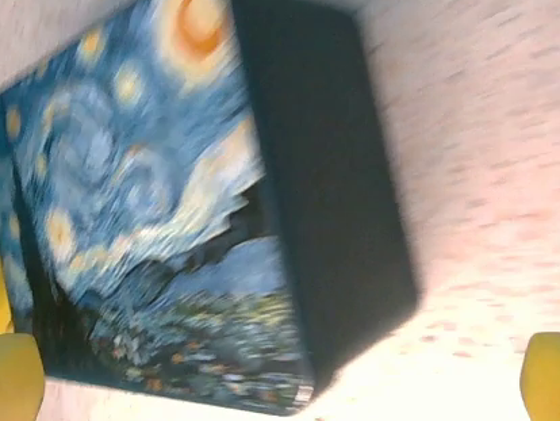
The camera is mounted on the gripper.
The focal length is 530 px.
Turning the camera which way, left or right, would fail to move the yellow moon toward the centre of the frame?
Right

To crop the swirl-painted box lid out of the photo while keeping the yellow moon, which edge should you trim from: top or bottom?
Bottom

